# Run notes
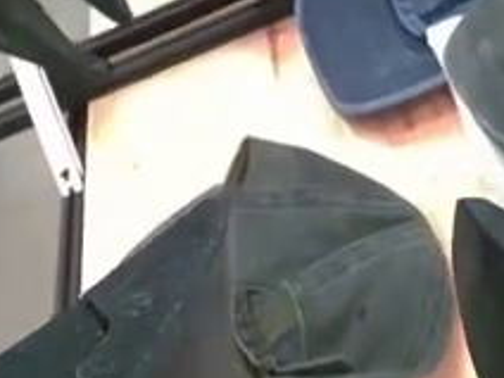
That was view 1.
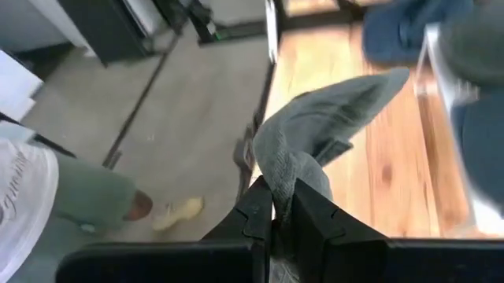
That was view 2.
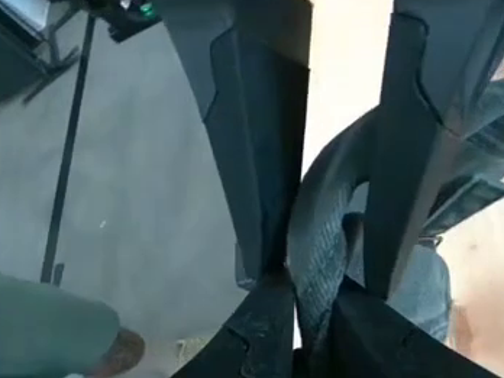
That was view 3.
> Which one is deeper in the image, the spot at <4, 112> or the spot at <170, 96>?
the spot at <4, 112>
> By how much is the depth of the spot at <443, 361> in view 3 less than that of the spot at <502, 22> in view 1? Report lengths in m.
0.240 metres
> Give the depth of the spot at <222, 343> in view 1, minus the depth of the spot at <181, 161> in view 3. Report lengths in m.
-1.764 metres
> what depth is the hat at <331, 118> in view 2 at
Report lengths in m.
0.117 metres
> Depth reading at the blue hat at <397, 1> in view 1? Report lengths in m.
0.610 metres
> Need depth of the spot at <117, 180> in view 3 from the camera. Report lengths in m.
2.035 metres
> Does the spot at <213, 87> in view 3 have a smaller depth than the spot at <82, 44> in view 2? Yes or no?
yes
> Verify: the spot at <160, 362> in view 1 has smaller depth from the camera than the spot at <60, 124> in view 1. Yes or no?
yes
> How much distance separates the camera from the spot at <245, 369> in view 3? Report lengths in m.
0.060 metres
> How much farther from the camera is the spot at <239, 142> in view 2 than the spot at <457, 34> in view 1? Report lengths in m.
0.178 metres
